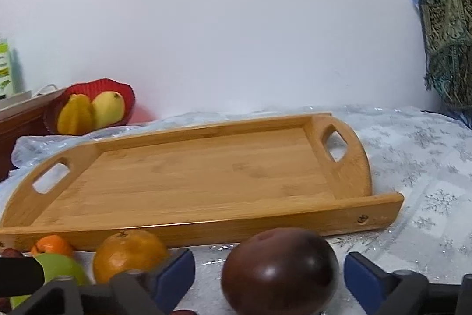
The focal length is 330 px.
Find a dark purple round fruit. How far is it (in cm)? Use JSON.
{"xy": [278, 277], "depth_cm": 15.2}
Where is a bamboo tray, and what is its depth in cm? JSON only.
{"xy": [229, 182], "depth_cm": 31.4}
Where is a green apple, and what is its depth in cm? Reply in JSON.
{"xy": [56, 265], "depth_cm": 16.0}
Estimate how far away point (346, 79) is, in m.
0.756
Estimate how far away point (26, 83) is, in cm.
75.1
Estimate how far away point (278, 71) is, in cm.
75.3
